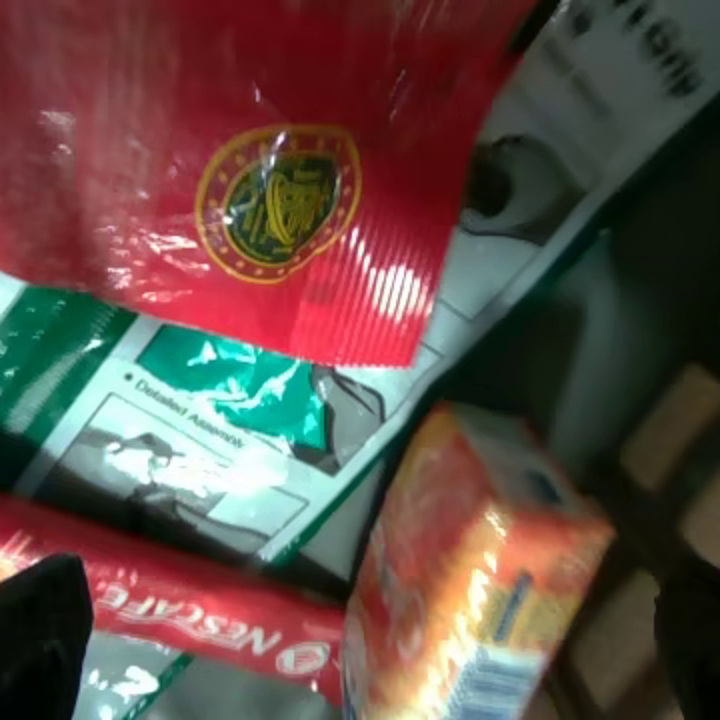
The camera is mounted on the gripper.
Query: tool tip to the red snack bag at (189, 157), in tool frame
Round it.
Result: 0.03 m left, then 0.06 m up, then 0.03 m forward
Query: tool tip to the packet at (491, 541), in tool frame
Round it.
Result: 0.02 m right, then 0.00 m up, then 0.01 m forward
